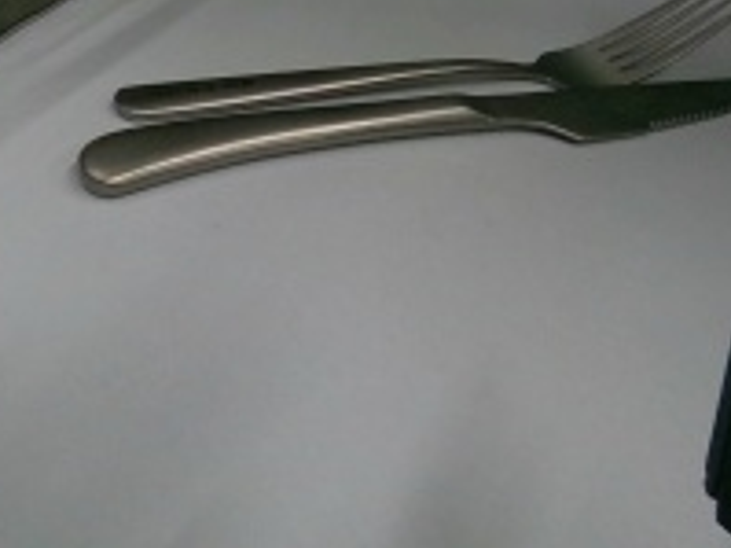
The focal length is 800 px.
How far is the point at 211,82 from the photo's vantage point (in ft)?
0.720

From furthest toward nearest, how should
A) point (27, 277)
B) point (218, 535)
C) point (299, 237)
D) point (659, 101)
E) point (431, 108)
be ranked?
point (659, 101) > point (431, 108) > point (299, 237) > point (27, 277) > point (218, 535)

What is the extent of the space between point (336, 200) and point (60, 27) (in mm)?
104

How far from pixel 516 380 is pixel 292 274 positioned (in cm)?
5.4

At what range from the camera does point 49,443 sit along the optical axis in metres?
0.142

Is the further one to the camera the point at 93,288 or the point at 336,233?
the point at 336,233

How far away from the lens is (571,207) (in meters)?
0.219

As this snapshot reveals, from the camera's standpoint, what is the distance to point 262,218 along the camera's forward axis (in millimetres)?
193

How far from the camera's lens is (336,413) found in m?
0.161

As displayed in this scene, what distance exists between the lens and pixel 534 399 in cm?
17.4

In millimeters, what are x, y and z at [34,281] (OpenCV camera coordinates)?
(-72, 2, 166)

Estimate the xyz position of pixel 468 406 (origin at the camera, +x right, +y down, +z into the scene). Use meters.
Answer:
(0.021, 0.027, 0.169)

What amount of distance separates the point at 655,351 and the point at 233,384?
0.097 meters

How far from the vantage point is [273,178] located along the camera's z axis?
0.668 feet

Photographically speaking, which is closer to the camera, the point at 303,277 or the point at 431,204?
the point at 303,277

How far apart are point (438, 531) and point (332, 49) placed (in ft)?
0.513

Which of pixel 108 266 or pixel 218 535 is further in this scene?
pixel 108 266

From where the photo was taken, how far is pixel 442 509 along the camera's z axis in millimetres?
151

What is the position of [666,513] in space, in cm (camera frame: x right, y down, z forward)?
(5.7, 4.6, 16.2)

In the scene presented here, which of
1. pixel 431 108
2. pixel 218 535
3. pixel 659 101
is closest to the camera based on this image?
pixel 218 535

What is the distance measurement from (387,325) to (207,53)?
10.9cm

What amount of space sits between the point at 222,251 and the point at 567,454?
3.38 inches

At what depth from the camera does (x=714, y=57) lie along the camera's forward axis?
289mm
